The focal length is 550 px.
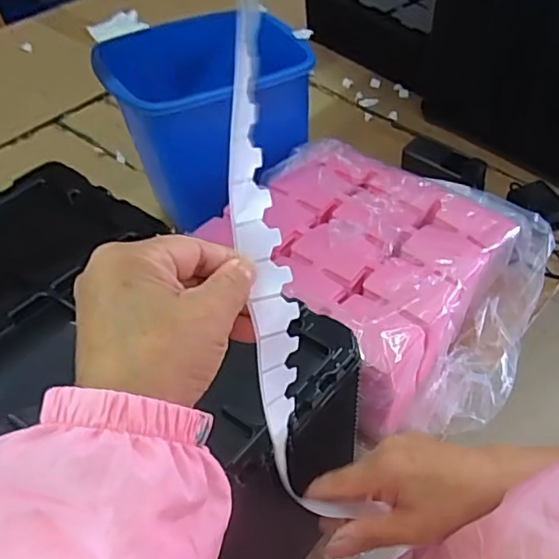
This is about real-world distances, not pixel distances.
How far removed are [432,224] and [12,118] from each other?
0.83 meters

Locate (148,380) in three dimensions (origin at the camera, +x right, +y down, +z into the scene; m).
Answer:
(-0.048, 0.041, 0.227)

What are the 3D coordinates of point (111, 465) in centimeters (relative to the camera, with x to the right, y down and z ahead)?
(-5.6, 6.6, 20.0)

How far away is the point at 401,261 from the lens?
25.74 inches

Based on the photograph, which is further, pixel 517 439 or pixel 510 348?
pixel 517 439

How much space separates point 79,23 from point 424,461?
4.405ft

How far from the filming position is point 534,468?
30.9cm

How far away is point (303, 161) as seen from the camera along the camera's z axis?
2.568 feet

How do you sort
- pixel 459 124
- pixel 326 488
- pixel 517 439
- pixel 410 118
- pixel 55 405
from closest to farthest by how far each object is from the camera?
pixel 55 405 → pixel 326 488 → pixel 410 118 → pixel 459 124 → pixel 517 439

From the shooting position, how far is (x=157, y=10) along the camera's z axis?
1548 mm

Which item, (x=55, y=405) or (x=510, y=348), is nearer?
(x=55, y=405)

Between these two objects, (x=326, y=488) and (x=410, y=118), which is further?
(x=410, y=118)

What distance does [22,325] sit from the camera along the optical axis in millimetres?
447

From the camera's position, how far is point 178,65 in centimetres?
82.7

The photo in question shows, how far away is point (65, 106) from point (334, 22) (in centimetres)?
52.8

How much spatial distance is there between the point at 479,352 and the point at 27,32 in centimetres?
112.1

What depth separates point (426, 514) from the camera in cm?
29.5

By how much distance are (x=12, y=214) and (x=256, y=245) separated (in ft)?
0.98

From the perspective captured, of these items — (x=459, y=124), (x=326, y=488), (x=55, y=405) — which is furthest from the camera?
(x=459, y=124)

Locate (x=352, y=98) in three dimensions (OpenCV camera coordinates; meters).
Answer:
(0.156, -0.340, 1.145)

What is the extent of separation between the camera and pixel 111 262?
0.830 feet

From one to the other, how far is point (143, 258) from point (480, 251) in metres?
0.51

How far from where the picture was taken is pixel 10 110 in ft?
3.91
